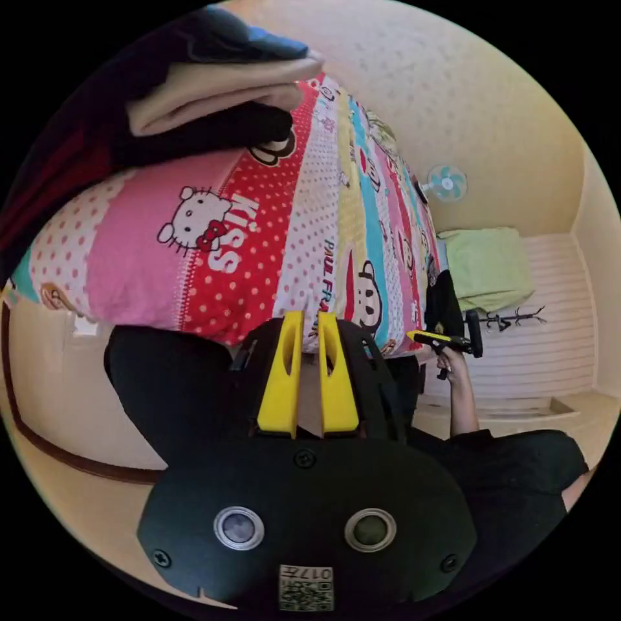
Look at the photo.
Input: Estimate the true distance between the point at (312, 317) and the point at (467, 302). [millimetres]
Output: around 2195 mm
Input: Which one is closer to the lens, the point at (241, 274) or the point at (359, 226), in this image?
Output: the point at (241, 274)
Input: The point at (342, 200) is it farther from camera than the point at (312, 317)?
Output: yep
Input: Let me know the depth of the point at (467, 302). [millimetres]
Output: around 1615 mm
